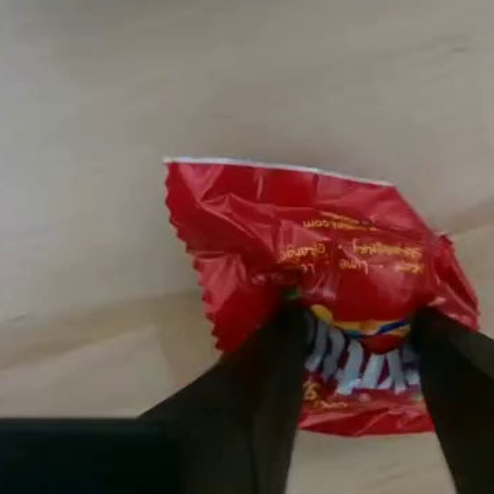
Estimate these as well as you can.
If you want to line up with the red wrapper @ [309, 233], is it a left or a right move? left
